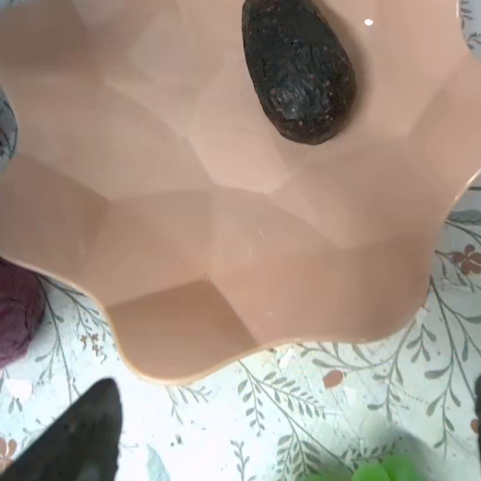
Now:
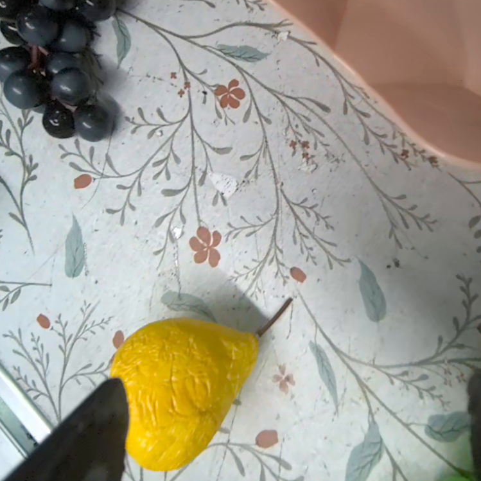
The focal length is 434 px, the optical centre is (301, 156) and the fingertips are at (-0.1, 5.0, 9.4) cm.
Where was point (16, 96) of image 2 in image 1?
out of view
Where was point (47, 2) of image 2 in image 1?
out of view
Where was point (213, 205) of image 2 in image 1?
[9, 413]
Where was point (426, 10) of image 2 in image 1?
[183, 210]
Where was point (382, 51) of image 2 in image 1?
[126, 268]
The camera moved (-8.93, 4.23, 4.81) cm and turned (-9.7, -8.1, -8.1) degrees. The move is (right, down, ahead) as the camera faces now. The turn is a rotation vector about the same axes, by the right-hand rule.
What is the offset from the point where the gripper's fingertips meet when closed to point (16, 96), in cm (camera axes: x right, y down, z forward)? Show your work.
In image 1: out of view, so can't triangulate
Depth by eye ≈ 21.0 cm
Right of the camera ≈ -13.8 cm
Down from the camera ≈ -2.7 cm
Offset = (right, down, depth) - fingertips = (-13.8, -2.7, 21.0) - (-0.1, 5.0, 9.4) = (-13.7, -7.7, 11.6) cm
Between the fingers? no
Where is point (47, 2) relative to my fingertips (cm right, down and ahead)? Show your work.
In image 1: out of view, so can't triangulate
Depth by eye ≈ 21.4 cm
Right of the camera ≈ -12.5 cm
Down from the camera ≈ -7.2 cm
Offset = (right, down, depth) - fingertips = (-12.5, -7.2, 21.4) - (-0.1, 5.0, 9.4) = (-12.4, -12.2, 12.0) cm
Between the fingers? no
